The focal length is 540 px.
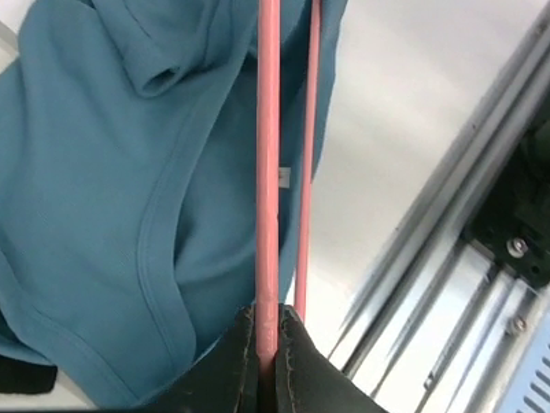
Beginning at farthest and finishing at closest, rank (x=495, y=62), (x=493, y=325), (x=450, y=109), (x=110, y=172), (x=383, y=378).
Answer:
(x=495, y=62) > (x=450, y=109) > (x=493, y=325) > (x=383, y=378) > (x=110, y=172)

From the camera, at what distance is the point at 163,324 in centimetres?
28.4

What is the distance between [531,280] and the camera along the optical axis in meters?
0.37

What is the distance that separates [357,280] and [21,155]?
21.1 cm

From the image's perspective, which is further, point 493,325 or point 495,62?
point 495,62

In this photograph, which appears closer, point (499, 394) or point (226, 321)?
point (226, 321)

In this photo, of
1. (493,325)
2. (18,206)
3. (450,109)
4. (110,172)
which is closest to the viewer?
(18,206)

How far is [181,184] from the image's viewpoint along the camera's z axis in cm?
29.6

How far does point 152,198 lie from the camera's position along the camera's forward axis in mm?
295

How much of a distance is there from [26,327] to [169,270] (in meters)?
0.08

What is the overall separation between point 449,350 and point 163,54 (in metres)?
0.25

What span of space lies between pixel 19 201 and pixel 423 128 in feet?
0.92

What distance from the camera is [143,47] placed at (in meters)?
0.31

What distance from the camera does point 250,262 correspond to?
0.30m

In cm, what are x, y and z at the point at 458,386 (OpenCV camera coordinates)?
(11.7, 11.4, 33.4)

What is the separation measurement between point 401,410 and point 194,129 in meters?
0.21

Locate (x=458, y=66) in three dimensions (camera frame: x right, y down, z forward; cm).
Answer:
(14.6, -11.0, 43.6)

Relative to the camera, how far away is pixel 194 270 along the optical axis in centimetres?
28.9

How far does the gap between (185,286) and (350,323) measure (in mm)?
110

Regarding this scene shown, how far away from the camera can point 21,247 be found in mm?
265

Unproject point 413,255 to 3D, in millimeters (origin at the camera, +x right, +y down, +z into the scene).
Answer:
(94, 34, 366)

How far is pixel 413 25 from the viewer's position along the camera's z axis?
0.44m

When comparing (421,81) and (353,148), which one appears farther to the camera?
(421,81)
